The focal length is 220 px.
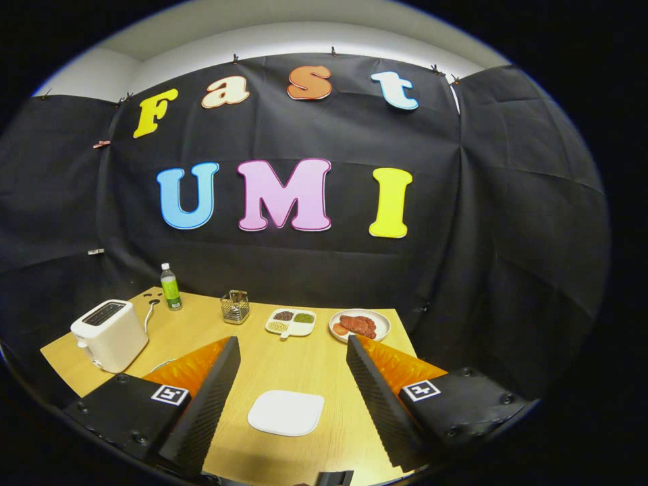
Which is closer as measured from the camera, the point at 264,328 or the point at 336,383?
the point at 336,383

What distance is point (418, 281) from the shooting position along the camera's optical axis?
90.1cm

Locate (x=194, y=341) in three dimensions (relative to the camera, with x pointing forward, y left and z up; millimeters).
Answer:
(528, 389, -346)

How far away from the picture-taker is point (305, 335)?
0.62 meters

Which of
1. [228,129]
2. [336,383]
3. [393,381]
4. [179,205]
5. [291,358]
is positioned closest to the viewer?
[393,381]

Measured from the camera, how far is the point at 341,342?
57.9 centimetres

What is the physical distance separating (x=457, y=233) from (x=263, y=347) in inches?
34.78

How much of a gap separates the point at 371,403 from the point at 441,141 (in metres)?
1.04

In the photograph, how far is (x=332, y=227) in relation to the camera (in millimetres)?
828

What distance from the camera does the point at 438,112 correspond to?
732mm

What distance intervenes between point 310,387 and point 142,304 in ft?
2.76

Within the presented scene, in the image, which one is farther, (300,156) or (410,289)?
(410,289)

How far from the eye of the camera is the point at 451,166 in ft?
2.60

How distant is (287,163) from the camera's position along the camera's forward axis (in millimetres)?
772

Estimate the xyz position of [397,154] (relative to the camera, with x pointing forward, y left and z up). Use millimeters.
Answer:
(776, -297, 395)

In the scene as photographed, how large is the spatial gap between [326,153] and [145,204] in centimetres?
87.8

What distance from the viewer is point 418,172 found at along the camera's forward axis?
2.608 feet

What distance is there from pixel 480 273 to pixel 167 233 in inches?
54.11

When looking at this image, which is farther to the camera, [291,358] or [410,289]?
[410,289]

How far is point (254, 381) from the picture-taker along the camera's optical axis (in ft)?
1.32

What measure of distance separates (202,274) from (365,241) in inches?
28.13

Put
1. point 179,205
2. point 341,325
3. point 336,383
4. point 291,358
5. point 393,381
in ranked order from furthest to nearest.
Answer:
point 179,205
point 341,325
point 291,358
point 336,383
point 393,381

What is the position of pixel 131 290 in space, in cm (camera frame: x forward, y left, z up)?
(87.9, 108.3, -30.4)
